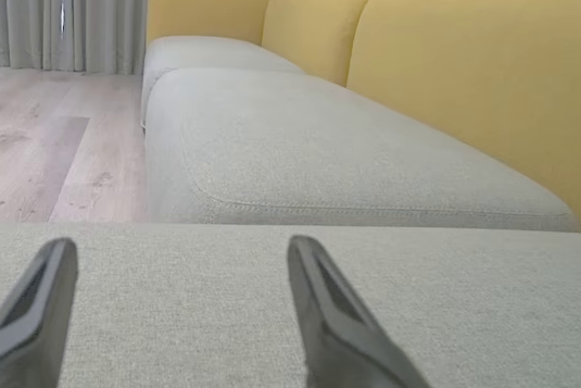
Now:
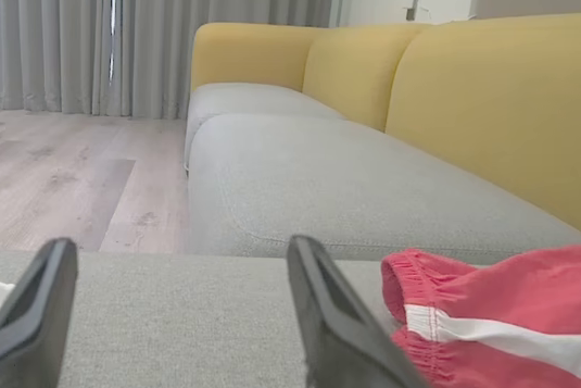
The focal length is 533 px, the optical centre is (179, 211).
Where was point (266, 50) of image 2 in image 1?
[224, 1]
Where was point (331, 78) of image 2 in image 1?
[291, 31]
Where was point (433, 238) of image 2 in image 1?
[404, 199]
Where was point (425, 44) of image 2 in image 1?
out of view
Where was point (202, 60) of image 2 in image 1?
[157, 11]
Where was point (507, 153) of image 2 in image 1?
[472, 109]
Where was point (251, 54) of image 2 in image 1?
[208, 6]
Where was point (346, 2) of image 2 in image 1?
out of view
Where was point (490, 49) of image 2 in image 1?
out of view
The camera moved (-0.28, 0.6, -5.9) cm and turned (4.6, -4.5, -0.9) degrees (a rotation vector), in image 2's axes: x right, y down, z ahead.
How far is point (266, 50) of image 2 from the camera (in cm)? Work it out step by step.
In image 1: (224, 1)
Lens distortion: small
With the camera's turn undone = (224, 1) rotated by (-4.6, 4.5, 0.9) degrees = (268, 48)
Shift in x = 268 − 266 = 2 px, too small to triangulate
Estimated depth ≈ 285.1 cm
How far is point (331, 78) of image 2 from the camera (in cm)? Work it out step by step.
In image 1: (291, 31)
Lens distortion: small
With the camera's turn undone = (291, 31) rotated by (-4.6, 4.5, 0.9) degrees = (335, 77)
Shift in x = 335 − 331 = 4 px, too small to triangulate
Estimated depth ≈ 232.3 cm
